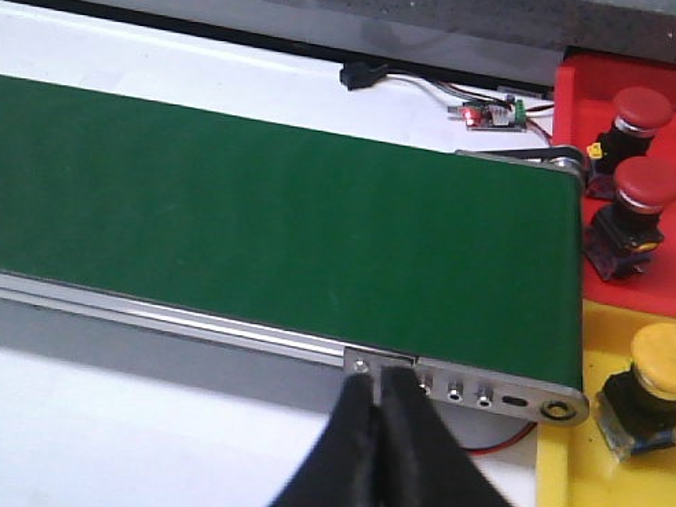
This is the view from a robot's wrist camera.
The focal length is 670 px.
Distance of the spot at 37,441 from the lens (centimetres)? It's 36.0 centimetres away.
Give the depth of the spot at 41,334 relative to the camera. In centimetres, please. About 40.4 centimetres from the camera.
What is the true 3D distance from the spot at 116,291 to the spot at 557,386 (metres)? ~0.211 metres
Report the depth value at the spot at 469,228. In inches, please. It's about 14.3 inches away.
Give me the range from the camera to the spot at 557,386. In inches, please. 11.8 inches, roughly.
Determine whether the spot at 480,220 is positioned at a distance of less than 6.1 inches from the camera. No
